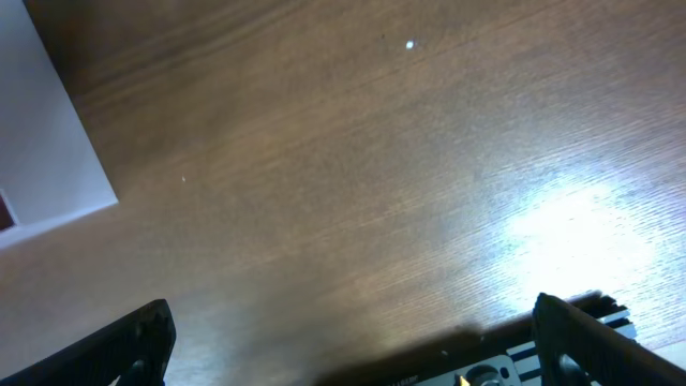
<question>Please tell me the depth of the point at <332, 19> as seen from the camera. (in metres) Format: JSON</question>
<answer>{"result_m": 0.28}</answer>
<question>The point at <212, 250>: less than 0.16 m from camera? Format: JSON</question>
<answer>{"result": false}</answer>
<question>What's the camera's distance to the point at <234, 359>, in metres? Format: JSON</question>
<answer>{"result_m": 0.33}</answer>
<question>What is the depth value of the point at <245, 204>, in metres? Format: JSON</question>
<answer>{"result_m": 0.30}</answer>
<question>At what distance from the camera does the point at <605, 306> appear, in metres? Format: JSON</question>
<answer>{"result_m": 0.29}</answer>
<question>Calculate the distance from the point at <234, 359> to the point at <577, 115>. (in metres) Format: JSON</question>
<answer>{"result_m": 0.37}</answer>
